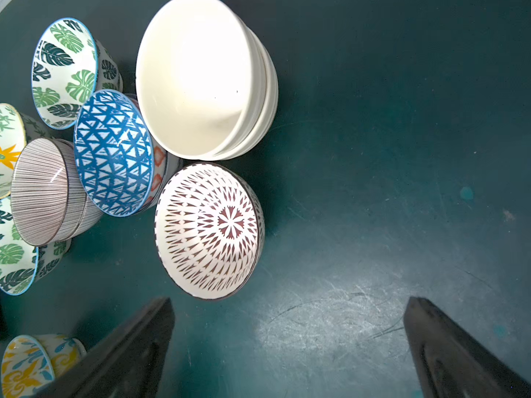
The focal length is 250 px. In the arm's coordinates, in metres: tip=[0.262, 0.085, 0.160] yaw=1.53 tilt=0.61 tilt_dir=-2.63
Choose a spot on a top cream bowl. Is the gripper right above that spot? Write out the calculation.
Top cream bowl: at (201, 71)
Going straight down, the gripper lands at: (336, 237)
Gap right in the picture ≈ -0.124 m
Gap up in the picture ≈ 0.152 m
Picture right, in the arm's axes = (cos(yaw), sin(yaw)) = (cos(1.53), sin(1.53)) = (0.041, 0.999)
Picture up, in the arm's axes = (-sin(yaw), cos(yaw)) = (-0.999, 0.041)
Move = gap right × picture right + gap up × picture up = -0.124 × (0.041, 0.999) + 0.152 × (-0.999, 0.041) = (-0.157, -0.118) m
New position = tip + move = (0.262, 0.085) + (-0.157, -0.118) = (0.105, -0.033) m
Distance to move = √((-0.157)² + (-0.118)²) = 0.196 m
Lined up (within 0.02 m)? 0.196 ≥ 0.02, so no
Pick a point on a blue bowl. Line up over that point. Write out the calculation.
Blue bowl: at (116, 146)
Going straight down, the gripper lands at: (336, 237)
Gap right in the picture ≈ -0.246 m
Gap up in the picture ≈ 0.089 m
Picture right, in the arm's axes = (cos(yaw), sin(yaw)) = (cos(1.53), sin(1.53)) = (0.041, 0.999)
Picture up, in the arm's axes = (-sin(yaw), cos(yaw)) = (-0.999, 0.041)
Move = gap right × picture right + gap up × picture up = -0.246 × (0.041, 0.999) + 0.089 × (-0.999, 0.041) = (-0.099, -0.242) m
New position = tip + move = (0.262, 0.085) + (-0.099, -0.242) = (0.163, -0.157) m
Distance to move = √((-0.099)² + (-0.242)²) = 0.261 m
Lined up before moving (within 0.02 m)? 0.261 ≥ 0.02, so no
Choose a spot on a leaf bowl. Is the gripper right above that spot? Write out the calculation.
Leaf bowl: at (75, 68)
Going straight down, the gripper lands at: (336, 237)
Gap right in the picture ≈ -0.352 m
Gap up in the picture ≈ 0.198 m
Picture right, in the arm's axes = (cos(yaw), sin(yaw)) = (cos(1.53), sin(1.53)) = (0.041, 0.999)
Picture up, in the arm's axes = (-sin(yaw), cos(yaw)) = (-0.999, 0.041)
Move = gap right × picture right + gap up × picture up = -0.352 × (0.041, 0.999) + 0.198 × (-0.999, 0.041) = (-0.212, -0.344) m
New position = tip + move = (0.262, 0.085) + (-0.212, -0.344) = (0.050, -0.259) m
Distance to move = √((-0.212)² + (-0.344)²) = 0.404 m
Lined up (within 0.02 m)? 0.404 ≥ 0.02, so no
